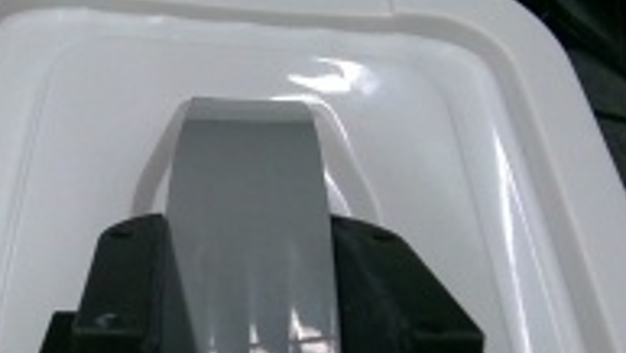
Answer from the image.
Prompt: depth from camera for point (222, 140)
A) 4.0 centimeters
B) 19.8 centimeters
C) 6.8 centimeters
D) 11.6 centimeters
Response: D

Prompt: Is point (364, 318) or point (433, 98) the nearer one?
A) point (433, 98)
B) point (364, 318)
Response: B

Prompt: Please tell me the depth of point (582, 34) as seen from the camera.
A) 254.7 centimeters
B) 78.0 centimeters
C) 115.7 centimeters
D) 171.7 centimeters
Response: D

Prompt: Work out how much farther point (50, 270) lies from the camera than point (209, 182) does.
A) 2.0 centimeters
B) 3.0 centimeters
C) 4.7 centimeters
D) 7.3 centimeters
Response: C

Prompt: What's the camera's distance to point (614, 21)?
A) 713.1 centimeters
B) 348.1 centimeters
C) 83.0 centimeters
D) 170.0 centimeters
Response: D

